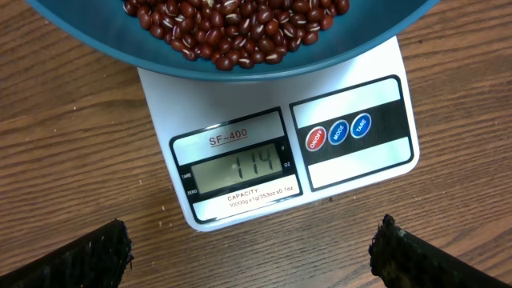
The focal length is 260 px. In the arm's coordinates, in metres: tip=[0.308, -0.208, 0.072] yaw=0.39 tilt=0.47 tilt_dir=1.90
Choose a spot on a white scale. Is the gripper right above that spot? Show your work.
White scale: at (160, 95)
Spot straight below the gripper: (252, 201)
Offset right in the picture ≈ -0.054 m
Offset up in the picture ≈ 0.062 m
Picture right, in the arm's axes = (cos(yaw), sin(yaw)) = (cos(0.39), sin(0.39)) = (0.925, 0.380)
Picture up, in the arm's axes = (-sin(yaw), cos(yaw)) = (-0.380, 0.925)
Move = offset right × picture right + offset up × picture up = -0.054 × (0.925, 0.380) + 0.062 × (-0.380, 0.925) = (-0.074, 0.037) m
Goal = tip + move = (0.308, -0.208) + (-0.074, 0.037) = (0.234, -0.171) m
Distance to move = √((-0.074)² + 0.037²) = 0.083 m
Lined up (within 0.02 m)? 0.083 ≥ 0.02, so no
